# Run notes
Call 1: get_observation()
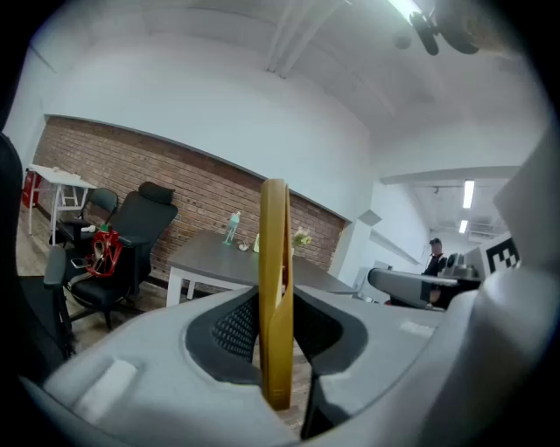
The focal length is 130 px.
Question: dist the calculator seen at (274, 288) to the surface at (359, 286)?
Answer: 2.59m

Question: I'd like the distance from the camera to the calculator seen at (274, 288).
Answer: 0.08m

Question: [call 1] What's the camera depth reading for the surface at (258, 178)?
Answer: 1.32m

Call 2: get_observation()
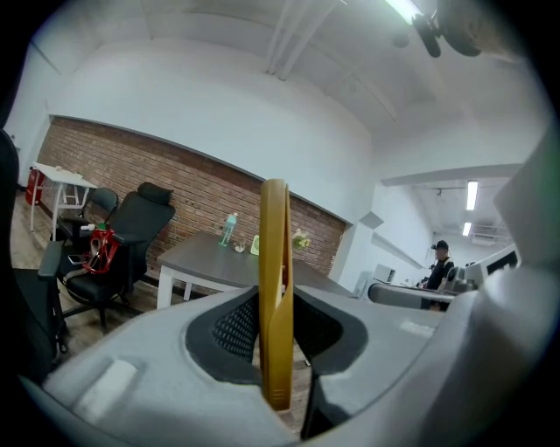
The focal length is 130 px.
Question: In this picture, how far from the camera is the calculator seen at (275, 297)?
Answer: 0.08m

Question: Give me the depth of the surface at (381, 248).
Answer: 2.03m

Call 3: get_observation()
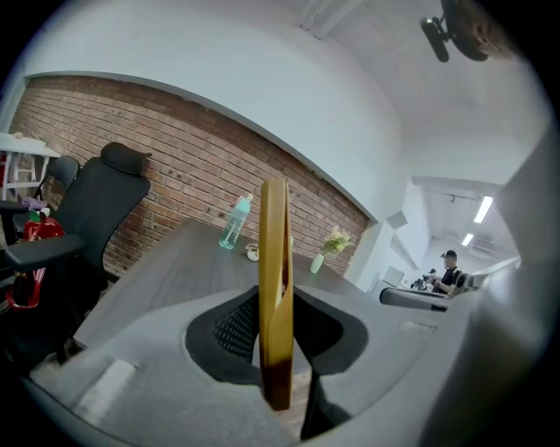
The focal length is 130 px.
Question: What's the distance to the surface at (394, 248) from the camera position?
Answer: 1.82m

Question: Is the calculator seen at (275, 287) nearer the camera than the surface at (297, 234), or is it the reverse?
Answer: The calculator seen at (275, 287)

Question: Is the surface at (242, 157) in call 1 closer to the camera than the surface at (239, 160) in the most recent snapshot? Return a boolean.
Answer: False

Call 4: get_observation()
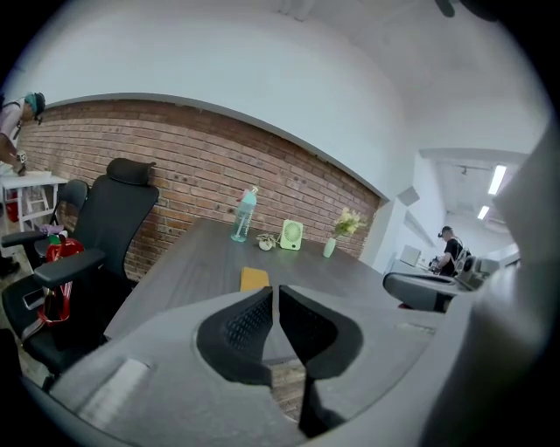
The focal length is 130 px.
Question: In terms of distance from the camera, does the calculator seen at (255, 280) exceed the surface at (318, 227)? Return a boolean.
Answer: False

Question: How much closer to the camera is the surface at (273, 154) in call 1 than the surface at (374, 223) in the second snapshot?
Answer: 0.44m

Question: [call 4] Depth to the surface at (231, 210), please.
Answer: 0.85m

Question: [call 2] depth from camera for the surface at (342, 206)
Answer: 1.56m

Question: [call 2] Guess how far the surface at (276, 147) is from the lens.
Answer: 1.22m

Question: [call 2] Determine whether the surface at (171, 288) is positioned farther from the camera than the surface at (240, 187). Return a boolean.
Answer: False

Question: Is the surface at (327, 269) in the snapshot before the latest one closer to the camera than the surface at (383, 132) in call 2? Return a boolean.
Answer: True

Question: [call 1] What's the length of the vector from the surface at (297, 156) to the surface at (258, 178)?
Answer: 0.49m

